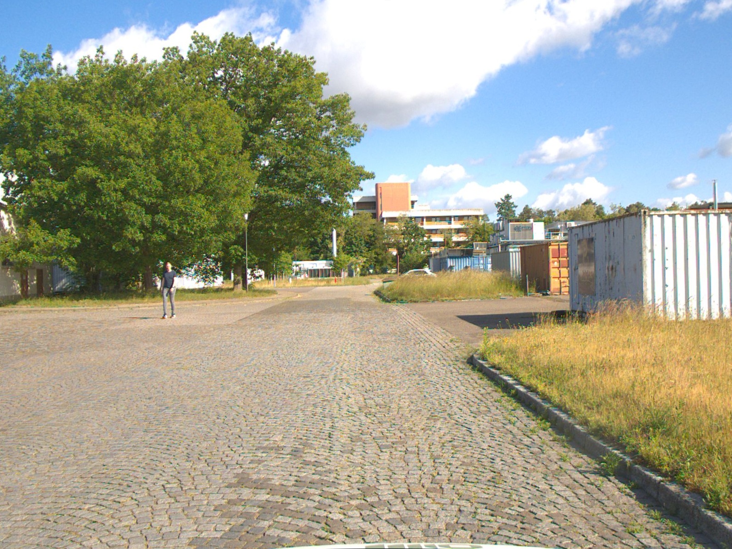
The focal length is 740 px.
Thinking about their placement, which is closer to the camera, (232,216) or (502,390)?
(502,390)

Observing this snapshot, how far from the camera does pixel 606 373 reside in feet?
27.5

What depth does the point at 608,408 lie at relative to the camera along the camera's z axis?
7.11 meters

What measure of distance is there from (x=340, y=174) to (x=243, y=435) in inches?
1748

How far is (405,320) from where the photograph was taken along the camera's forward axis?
76.7ft

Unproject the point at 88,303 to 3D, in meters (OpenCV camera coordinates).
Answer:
(-14.52, 1.42, 39.09)

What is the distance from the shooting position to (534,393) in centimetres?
879

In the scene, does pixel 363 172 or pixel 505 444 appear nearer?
pixel 505 444

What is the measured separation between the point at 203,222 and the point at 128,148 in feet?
17.0

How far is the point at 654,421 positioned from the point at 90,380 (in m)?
8.40

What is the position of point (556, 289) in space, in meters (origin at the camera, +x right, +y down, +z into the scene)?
(9.67, 0.73, 37.28)

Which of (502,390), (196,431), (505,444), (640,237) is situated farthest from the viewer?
(640,237)

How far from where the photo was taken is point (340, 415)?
788 cm

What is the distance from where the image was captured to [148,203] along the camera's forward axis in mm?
37227

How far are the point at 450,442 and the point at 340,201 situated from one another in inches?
1861

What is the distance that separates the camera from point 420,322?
871 inches

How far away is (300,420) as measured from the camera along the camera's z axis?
7.58 m

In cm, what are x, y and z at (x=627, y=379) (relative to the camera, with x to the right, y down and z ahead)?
(281, 108, 789)

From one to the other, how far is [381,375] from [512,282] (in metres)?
28.4

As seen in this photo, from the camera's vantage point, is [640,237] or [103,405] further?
[640,237]

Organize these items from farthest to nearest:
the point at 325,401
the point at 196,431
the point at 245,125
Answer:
the point at 245,125 → the point at 325,401 → the point at 196,431

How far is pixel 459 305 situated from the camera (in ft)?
100.0

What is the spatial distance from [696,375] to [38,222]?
3583 cm
